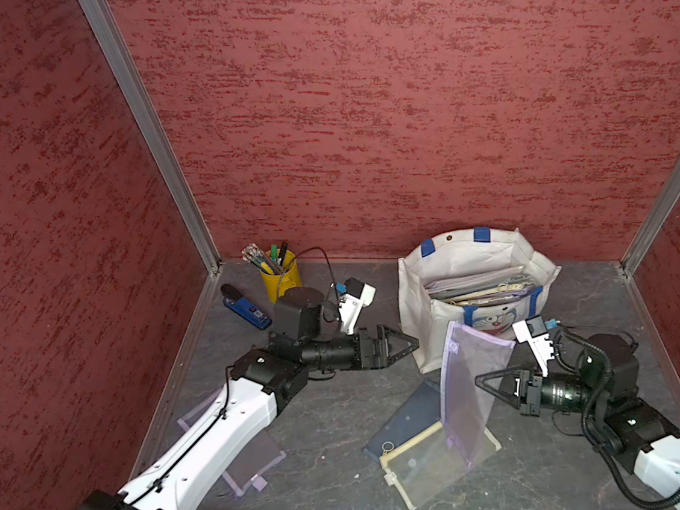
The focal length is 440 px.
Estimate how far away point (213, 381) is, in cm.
99.4
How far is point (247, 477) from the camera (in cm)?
84.2
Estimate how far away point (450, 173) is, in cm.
103.6
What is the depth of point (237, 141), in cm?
97.7
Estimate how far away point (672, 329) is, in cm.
109.1
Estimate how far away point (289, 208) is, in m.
1.12
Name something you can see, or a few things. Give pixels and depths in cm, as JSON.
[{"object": "blue stapler", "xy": [232, 298], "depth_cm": 109.1}, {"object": "pens in cup", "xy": [270, 262], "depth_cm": 105.0}]
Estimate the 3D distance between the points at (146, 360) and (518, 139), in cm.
96.3
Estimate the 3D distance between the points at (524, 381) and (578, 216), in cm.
65.8
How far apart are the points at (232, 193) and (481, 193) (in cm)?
62.2
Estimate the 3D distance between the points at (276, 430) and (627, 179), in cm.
100.5
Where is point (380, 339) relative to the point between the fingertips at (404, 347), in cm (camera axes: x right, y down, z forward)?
-3.5, -2.1, -9.2
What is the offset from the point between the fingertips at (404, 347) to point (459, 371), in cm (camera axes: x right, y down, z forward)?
9.4, 4.0, 0.1
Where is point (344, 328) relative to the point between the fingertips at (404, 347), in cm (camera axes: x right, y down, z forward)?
-9.4, -3.4, -4.8
